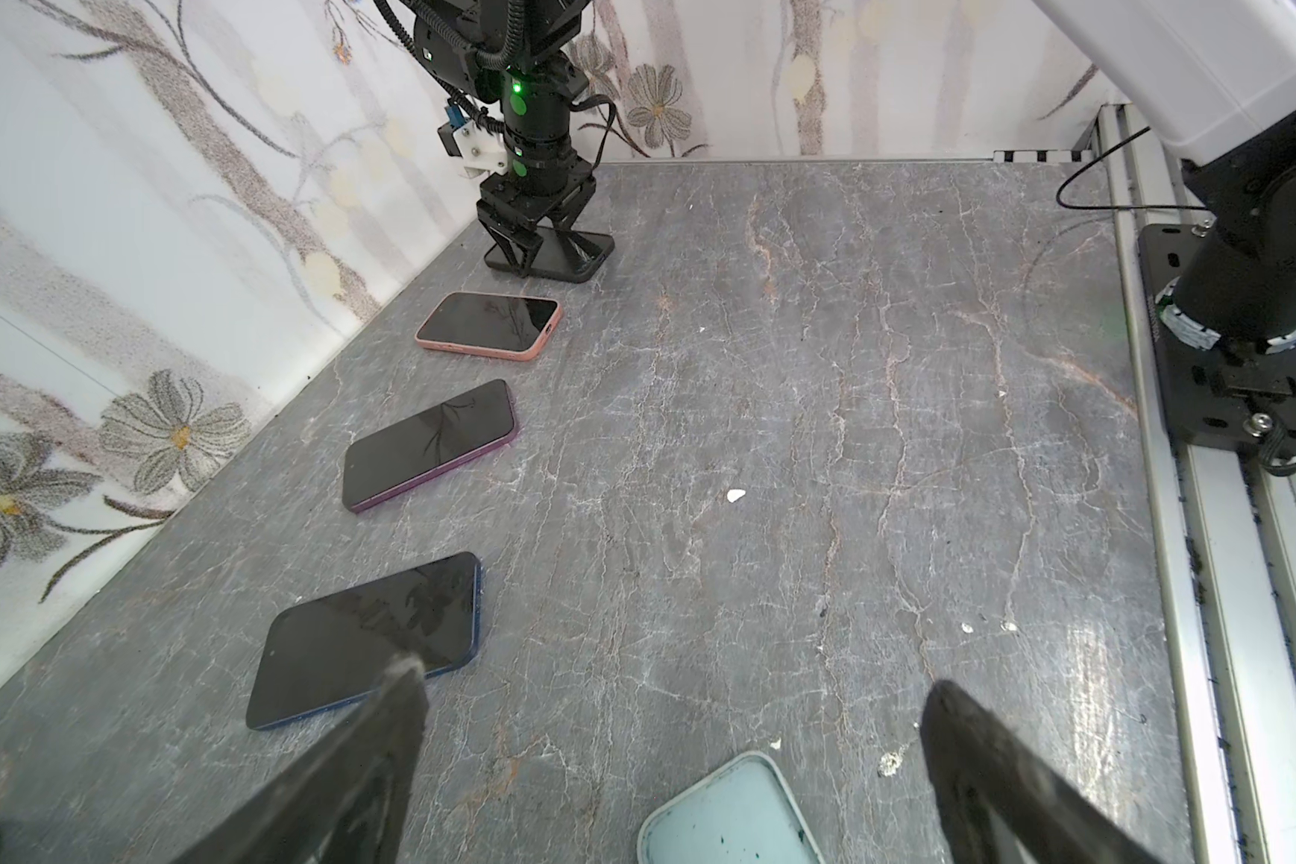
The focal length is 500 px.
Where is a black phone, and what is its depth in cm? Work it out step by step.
Pixel: (339, 635)
Endpoints: (255, 675), (478, 604)
Size in the image = √((478 − 255)² + (675 − 604)²) = 234 px
Actual size ≈ 15.0 cm
Depth = focal length × actual size ÷ size in the image = 500 × 15.0 ÷ 234 = 32.1 cm
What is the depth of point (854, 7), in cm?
54.5
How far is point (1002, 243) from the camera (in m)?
0.433
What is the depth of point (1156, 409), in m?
0.312
